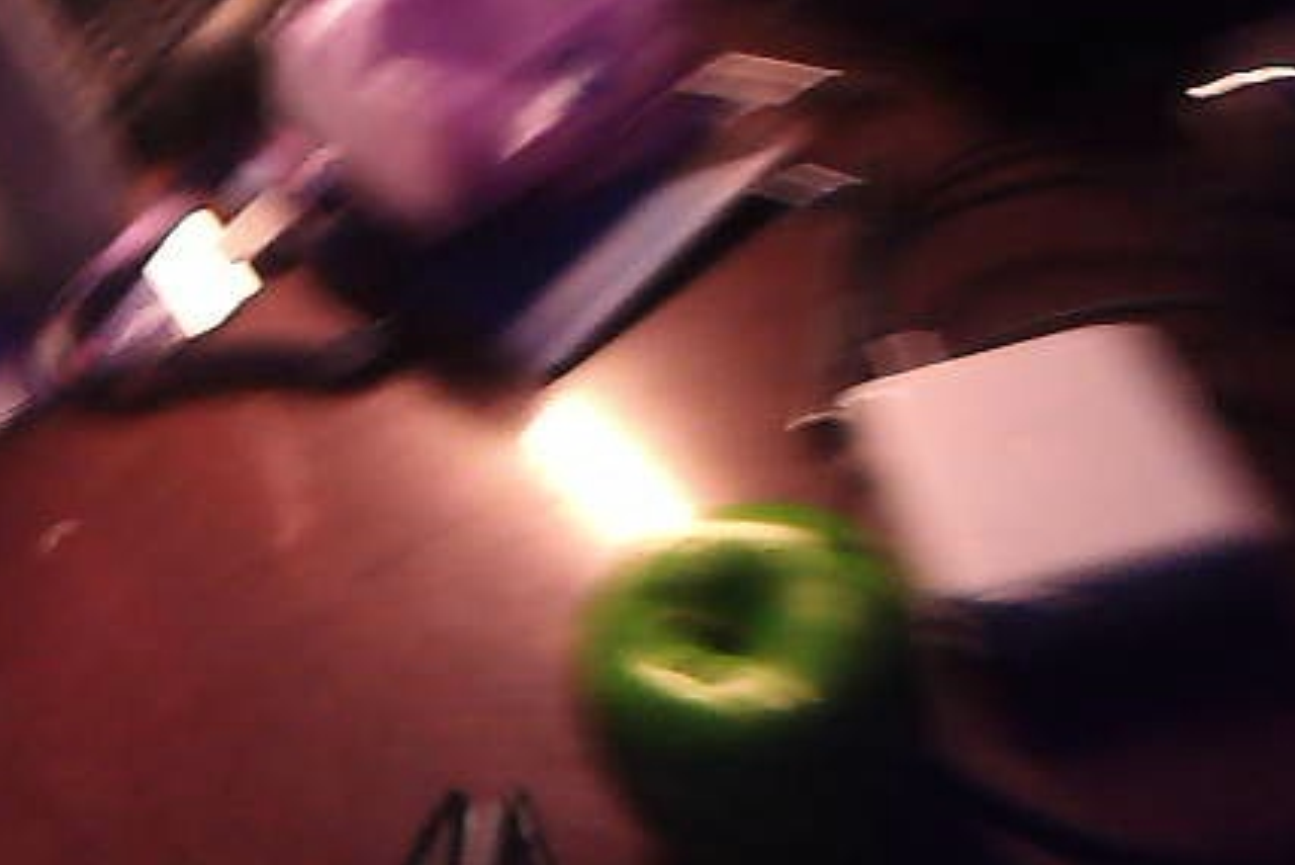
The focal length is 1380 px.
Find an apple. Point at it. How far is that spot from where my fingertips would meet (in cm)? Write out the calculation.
Where the fingertips would meet: pixel (482, 818), depth: about 9.6 cm
Apple: pixel (747, 651), depth: about 28.8 cm
Ahead = object depth - fingertip depth = 28.8 - 9.6 = 19.2 cm
Right of the fingertips: about 3.7 cm
Down from the fingertips: about 4.0 cm
Straight-line distance = sqrt(ahead^2 + right^2 + down^2) = sqrt(19.2^2 + 3.7^2 + 4.0^2) = 20.0 cm
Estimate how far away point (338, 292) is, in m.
0.52
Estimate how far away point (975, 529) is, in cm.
34.8
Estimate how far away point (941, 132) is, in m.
0.53
